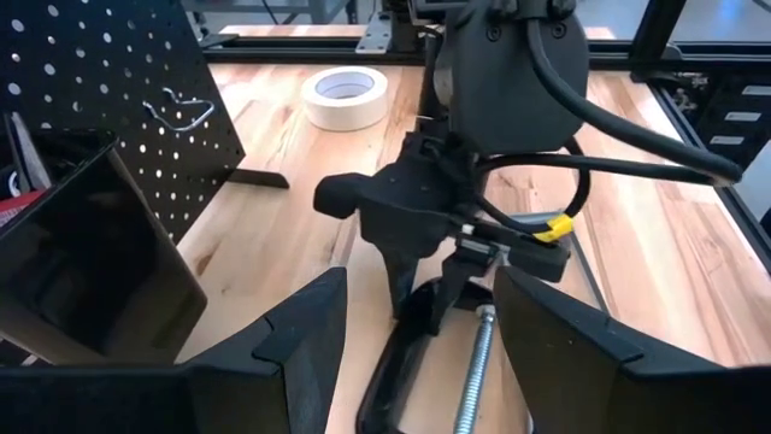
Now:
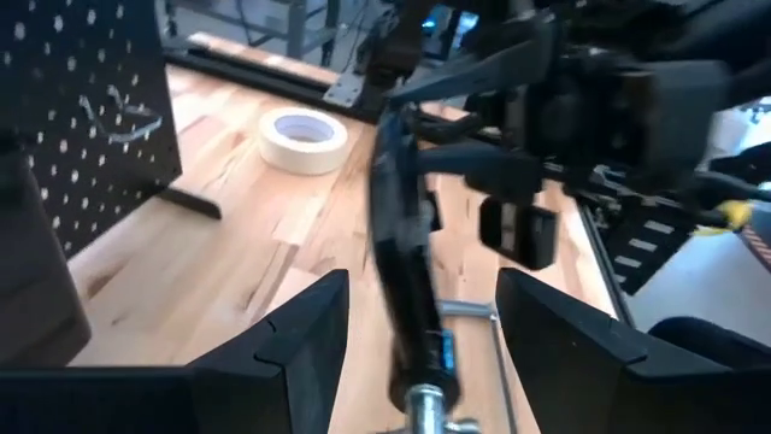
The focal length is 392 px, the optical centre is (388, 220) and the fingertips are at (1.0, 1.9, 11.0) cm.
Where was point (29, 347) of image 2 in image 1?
[170, 321]
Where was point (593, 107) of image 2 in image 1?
out of view
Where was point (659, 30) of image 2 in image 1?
out of view
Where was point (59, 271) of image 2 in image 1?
[173, 256]
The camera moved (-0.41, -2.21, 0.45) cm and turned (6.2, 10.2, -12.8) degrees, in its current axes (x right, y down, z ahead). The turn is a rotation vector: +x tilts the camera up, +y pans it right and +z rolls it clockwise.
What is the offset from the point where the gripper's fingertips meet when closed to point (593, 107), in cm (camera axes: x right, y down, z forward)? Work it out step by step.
Match in image 1: out of view, so can't triangulate
Depth ~ 20.2 cm
Right of the camera ~ 10.7 cm
Down from the camera ~ -5.9 cm
Offset = (right, down, depth) - fingertips = (10.7, -5.9, 20.2) - (1.0, 1.9, 11.0) = (9.7, -7.8, 9.2) cm
Would the fingertips close on that exact spot? no
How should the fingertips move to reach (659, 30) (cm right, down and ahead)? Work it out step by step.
Match in image 1: out of view, so can't triangulate
Depth ~ 22.0 cm
Right of the camera ~ 15.5 cm
Down from the camera ~ -10.8 cm
Offset = (right, down, depth) - fingertips = (15.5, -10.8, 22.0) - (1.0, 1.9, 11.0) = (14.5, -12.7, 11.0) cm
Would the fingertips close on that exact spot? no
